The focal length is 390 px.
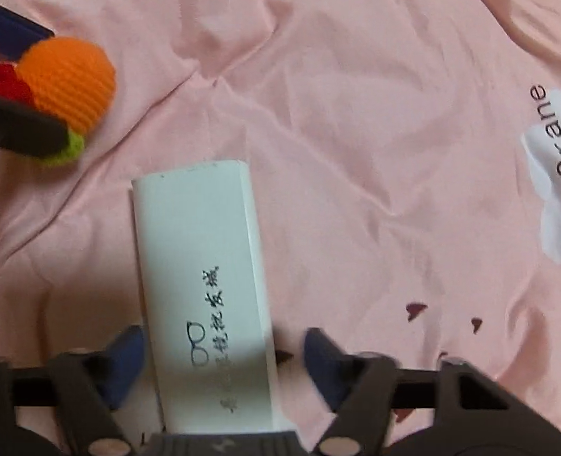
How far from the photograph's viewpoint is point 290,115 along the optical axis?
22.0 centimetres

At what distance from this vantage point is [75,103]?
0.12m

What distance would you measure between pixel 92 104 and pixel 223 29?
109 mm

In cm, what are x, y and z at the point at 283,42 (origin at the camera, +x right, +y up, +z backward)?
(0.4, 10.9, -21.4)

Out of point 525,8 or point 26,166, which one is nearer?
point 26,166

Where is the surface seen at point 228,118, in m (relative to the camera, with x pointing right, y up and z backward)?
(-0.028, 0.061, -0.213)

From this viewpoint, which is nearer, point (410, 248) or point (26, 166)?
point (26, 166)

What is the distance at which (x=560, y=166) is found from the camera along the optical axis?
0.27m

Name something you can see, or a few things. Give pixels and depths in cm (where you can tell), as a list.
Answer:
- toy (70,79): 11.7 cm
- wrinkled sheet (389,125): 22.9 cm
- white box (200,256)

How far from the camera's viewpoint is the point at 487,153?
0.26 meters

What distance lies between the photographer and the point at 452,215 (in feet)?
0.80

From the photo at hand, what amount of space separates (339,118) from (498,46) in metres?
0.18

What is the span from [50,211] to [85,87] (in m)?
0.08

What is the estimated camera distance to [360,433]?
0.205 feet

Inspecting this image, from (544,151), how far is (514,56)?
8.6 cm

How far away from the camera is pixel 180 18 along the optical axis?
19.1cm

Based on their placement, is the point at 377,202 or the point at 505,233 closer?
the point at 377,202

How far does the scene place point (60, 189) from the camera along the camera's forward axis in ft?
0.56
